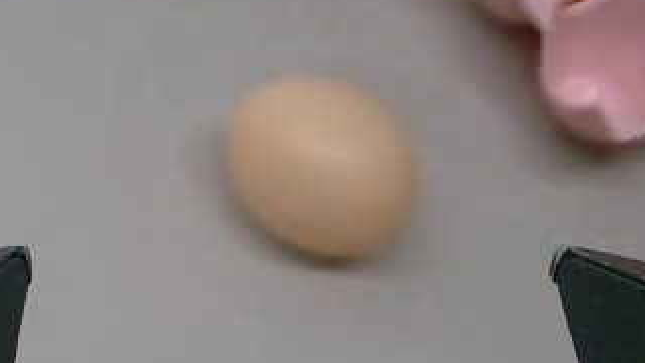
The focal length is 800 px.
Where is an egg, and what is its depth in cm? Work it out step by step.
Position in the image: (323, 166)
Edges: (228, 168), (418, 168)
Span in the image = 418 - 228 = 190 px
Real span ≈ 4.3 cm
Depth = focal length × real span / span in the image = 800 × 4.3 / 190 = 18.1 cm
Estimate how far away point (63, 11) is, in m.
0.217
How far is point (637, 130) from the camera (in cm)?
21.0
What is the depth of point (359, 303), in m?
0.185
